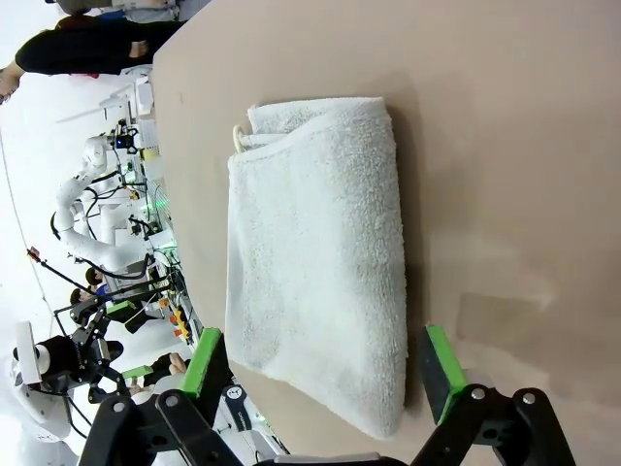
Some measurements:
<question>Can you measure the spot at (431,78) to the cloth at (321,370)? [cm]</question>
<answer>Approx. 17.5 cm.</answer>
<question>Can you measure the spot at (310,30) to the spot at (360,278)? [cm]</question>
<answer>Approx. 14.0 cm.</answer>
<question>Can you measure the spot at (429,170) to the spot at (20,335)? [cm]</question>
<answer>Approx. 45.9 cm.</answer>
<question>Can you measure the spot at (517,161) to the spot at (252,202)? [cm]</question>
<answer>Approx. 18.4 cm.</answer>
